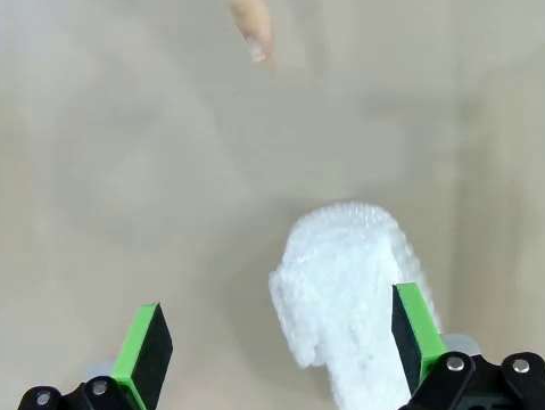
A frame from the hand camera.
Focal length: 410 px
1. Out of the surface at (380,378) and the surface at (170,31), which is closer in?
the surface at (380,378)
2. Is the surface at (6,190) nearer than 700 millimetres to the camera or not? True or false?
true
3. Compared with the surface at (0,95), is the surface at (338,70) closer to the camera? True or false?
true
4. If I'm looking through this camera, how far away is the surface at (212,236)?
approximately 308 millimetres
5. Give me the direct distance from the surface at (338,70) to the surface at (0,95).
approximately 323 millimetres
6. What depth would a depth sensor at the camera report for the surface at (275,263)?
approximately 301 millimetres
